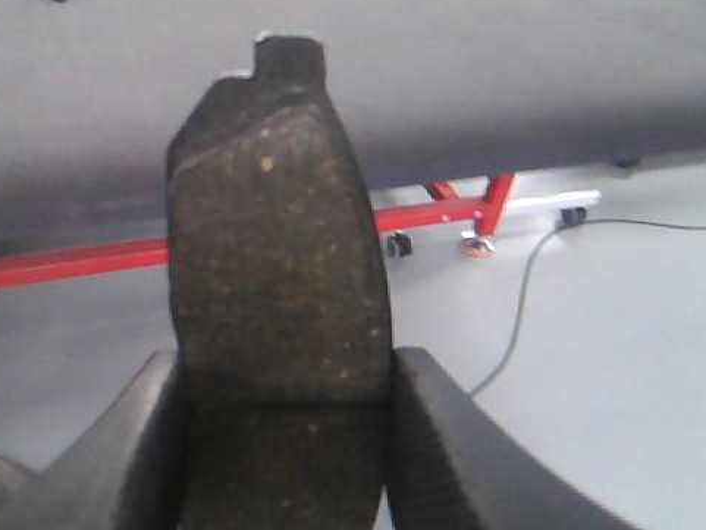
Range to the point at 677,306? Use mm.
1794 millimetres from the camera.

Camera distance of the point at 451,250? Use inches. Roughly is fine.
I'd estimate 72 inches.

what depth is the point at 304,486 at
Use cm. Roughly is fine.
Looks like 12 centimetres.

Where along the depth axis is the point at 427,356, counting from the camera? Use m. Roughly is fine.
Roughly 0.12 metres.

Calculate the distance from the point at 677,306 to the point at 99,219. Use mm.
Somewhere around 1537 millimetres.

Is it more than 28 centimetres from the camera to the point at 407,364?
no

